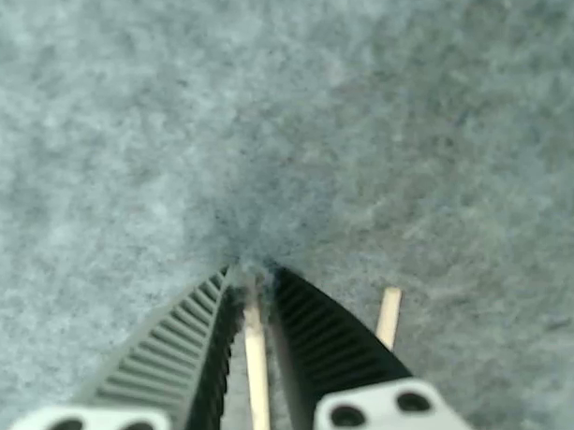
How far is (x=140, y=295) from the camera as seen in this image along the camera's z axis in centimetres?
12.8

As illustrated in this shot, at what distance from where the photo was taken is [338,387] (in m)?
0.082

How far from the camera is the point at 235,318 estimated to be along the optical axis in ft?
0.392

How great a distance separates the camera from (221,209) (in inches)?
4.62

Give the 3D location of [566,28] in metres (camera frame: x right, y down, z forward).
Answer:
(0.060, -0.040, 0.092)

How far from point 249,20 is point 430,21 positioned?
39 millimetres

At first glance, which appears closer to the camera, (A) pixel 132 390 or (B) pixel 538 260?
(A) pixel 132 390

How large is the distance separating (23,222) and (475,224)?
12.3cm

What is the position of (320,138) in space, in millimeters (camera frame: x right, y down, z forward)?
(8, -19, 107)

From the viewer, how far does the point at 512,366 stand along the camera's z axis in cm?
14.0

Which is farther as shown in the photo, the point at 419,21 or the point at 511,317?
the point at 511,317

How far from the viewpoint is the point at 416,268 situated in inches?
4.90

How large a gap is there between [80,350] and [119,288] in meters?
0.027

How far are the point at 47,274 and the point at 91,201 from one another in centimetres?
2.8

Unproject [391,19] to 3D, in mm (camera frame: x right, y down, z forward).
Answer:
(22, -42, 92)

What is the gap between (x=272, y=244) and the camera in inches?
4.77

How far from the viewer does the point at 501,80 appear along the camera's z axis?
0.321ft

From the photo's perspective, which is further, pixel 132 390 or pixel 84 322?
pixel 84 322

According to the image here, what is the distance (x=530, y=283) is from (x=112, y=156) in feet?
0.402

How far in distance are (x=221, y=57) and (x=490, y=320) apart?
4.29 inches

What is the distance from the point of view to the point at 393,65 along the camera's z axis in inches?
3.81
